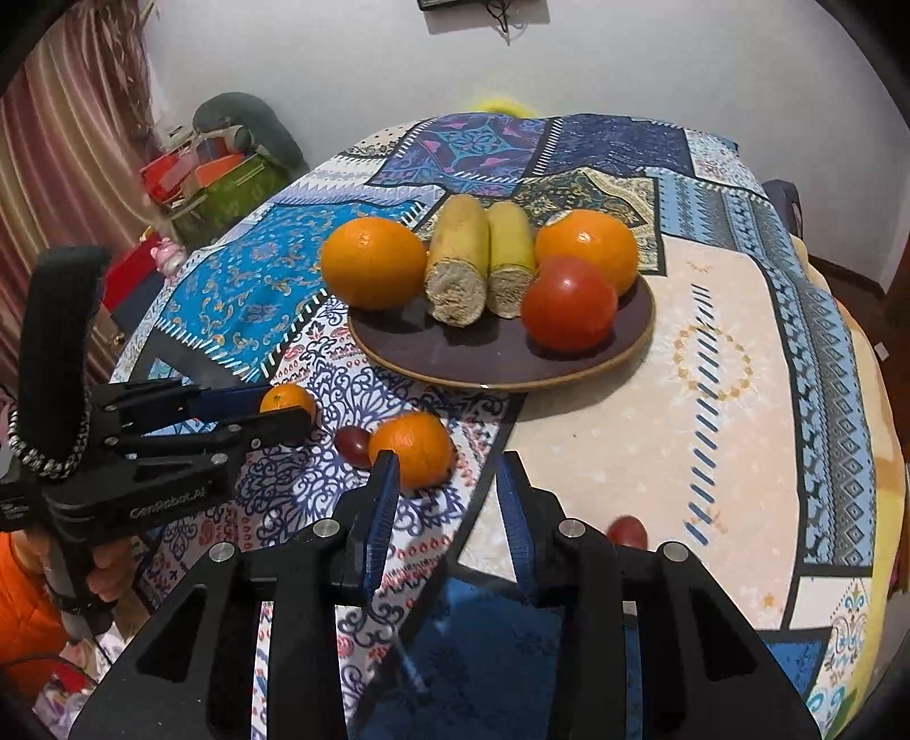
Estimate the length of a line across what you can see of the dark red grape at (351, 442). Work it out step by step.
Real size ≈ 2.0 cm
Endpoints: (351, 425), (352, 466)
Size in the image = sqrt((352 - 351)^2 + (466 - 425)^2) = 41 px
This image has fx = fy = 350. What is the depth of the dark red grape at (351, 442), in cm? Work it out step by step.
Depth = focal length * real size / size in the image = 350 * 2.0 / 41 = 17.1 cm
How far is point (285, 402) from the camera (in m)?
0.180
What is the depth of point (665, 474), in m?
0.135
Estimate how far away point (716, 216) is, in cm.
25.3
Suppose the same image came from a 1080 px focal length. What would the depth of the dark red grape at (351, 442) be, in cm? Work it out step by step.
Depth = focal length * real size / size in the image = 1080 * 2.0 / 41 = 52.7 cm
